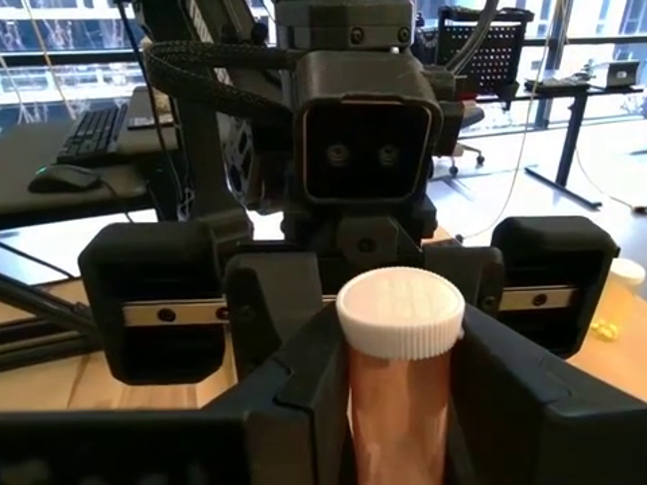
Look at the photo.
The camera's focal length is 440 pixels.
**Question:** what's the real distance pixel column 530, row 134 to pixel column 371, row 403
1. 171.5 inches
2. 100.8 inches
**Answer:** 1

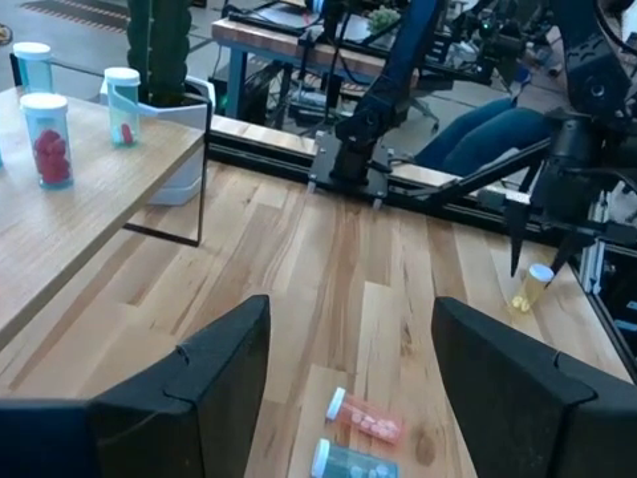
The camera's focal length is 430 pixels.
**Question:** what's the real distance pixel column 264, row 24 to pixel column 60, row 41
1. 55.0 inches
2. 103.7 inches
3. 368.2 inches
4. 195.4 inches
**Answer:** 2

